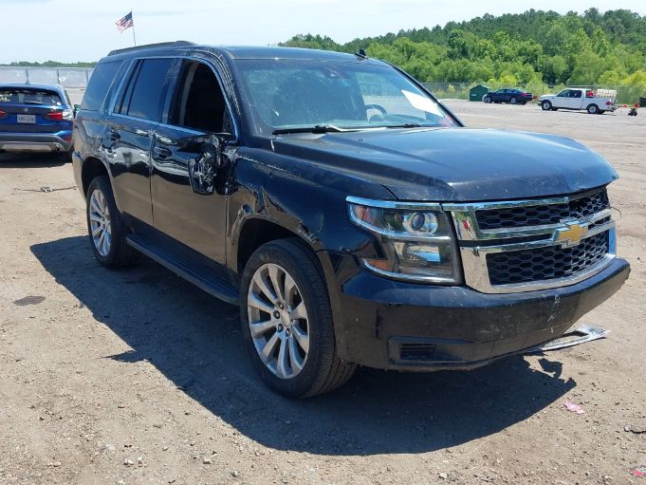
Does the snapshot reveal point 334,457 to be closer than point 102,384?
Yes

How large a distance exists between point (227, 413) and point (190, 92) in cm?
244

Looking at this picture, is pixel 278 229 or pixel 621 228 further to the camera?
pixel 621 228

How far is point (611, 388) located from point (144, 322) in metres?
3.34

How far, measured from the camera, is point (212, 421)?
3.62 m

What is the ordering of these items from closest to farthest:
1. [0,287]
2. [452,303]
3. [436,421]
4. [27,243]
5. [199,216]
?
[452,303]
[436,421]
[199,216]
[0,287]
[27,243]

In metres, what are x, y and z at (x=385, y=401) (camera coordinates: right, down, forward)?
(0.37, 0.94, 3.87)

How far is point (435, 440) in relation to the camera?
11.4ft

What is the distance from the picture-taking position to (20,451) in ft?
10.9

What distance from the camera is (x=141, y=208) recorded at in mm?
5438

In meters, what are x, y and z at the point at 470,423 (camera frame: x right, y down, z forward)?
(0.81, 1.00, 3.64)

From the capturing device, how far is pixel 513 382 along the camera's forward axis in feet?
13.6

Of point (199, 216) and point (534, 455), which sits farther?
point (199, 216)

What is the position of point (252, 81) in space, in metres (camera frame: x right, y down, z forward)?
(-0.48, -1.10, 4.44)

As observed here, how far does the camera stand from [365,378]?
165 inches

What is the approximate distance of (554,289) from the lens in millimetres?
3401

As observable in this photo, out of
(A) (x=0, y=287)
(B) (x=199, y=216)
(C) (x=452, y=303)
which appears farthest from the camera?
(A) (x=0, y=287)

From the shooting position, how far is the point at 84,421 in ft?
11.8

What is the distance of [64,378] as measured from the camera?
13.6 feet

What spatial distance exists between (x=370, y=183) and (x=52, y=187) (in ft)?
30.3

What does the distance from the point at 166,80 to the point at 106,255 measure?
2.07 m

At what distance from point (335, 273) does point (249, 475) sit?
1058mm

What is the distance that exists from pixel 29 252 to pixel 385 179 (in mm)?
5219
